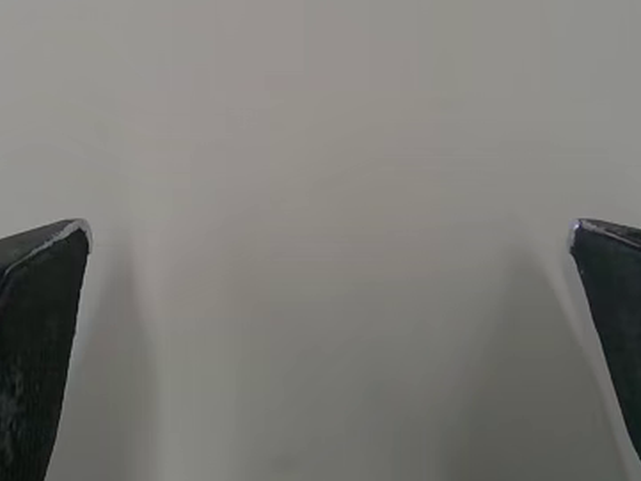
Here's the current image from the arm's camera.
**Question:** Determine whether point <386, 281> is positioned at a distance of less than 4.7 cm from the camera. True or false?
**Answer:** false

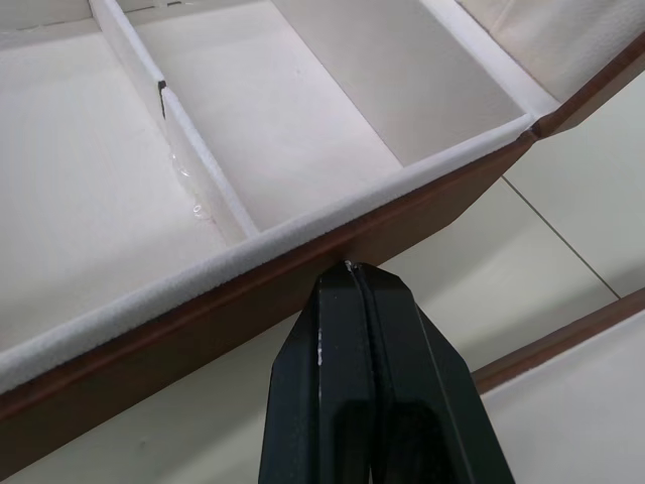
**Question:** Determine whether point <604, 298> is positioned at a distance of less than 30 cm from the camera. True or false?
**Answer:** true

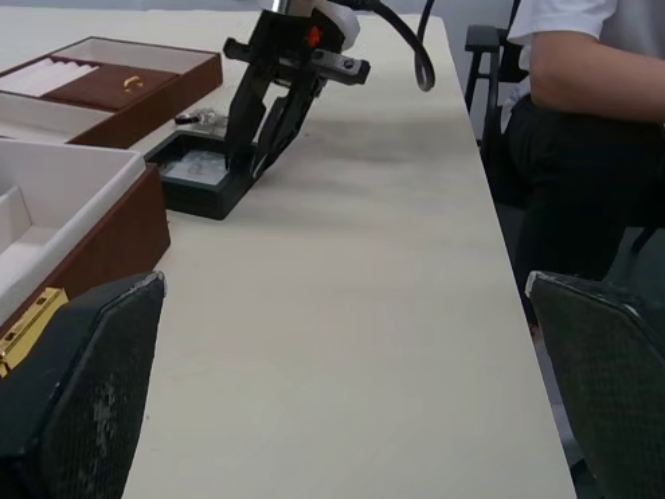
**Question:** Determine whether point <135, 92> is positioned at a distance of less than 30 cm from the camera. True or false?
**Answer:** false

